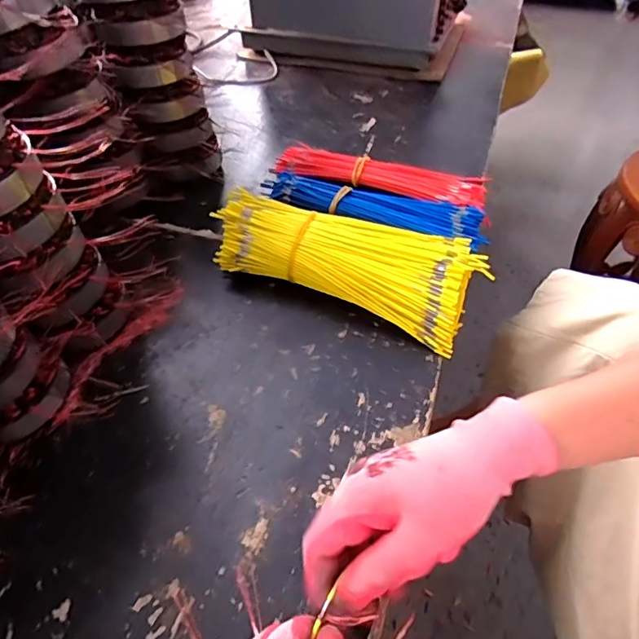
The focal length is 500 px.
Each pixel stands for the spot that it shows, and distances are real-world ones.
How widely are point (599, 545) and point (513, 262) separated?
3.201ft

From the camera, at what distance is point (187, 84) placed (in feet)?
1.726

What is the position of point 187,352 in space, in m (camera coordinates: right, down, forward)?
(-0.119, 0.030, 0.454)

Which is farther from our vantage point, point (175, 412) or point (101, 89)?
point (101, 89)

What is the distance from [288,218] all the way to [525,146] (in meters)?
1.267

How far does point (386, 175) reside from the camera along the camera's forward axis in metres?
0.594

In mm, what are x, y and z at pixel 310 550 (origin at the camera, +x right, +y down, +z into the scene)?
(-5, 126, 275)

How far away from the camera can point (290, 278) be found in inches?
19.03

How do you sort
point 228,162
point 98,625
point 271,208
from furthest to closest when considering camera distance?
point 228,162 → point 271,208 → point 98,625

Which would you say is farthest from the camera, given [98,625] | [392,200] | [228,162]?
[228,162]

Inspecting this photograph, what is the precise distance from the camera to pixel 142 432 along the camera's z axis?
408 millimetres

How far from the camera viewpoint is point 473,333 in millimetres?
1129

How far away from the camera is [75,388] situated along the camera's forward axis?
0.433m

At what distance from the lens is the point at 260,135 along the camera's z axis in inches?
27.68

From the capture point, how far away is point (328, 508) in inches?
11.09

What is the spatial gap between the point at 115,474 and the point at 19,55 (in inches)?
14.06

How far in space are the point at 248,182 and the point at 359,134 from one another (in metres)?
0.170

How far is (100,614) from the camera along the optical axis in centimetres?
32.1

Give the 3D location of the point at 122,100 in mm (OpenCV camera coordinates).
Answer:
(-208, -232, 533)

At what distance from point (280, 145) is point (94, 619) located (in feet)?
1.880

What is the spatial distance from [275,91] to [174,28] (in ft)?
0.967

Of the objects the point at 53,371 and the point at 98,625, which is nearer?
the point at 98,625

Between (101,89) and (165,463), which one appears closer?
(165,463)
